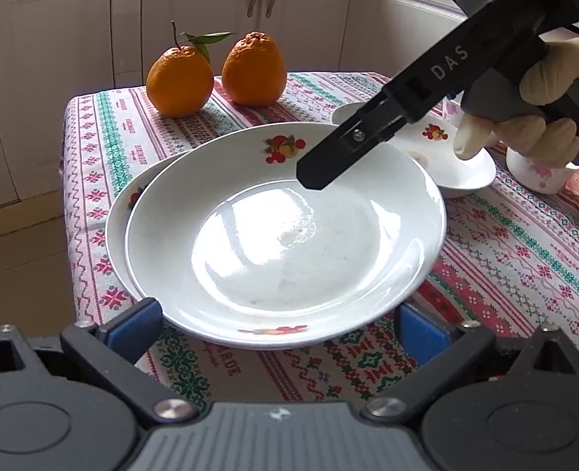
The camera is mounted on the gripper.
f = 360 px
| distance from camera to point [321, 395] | 0.171 m |
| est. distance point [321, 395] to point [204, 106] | 0.371 m |
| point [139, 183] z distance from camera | 0.231 m |
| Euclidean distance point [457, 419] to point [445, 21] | 1.142 m |
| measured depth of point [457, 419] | 0.056 m |
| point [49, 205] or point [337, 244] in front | Point [337, 244] |
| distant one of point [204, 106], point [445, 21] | Point [445, 21] |
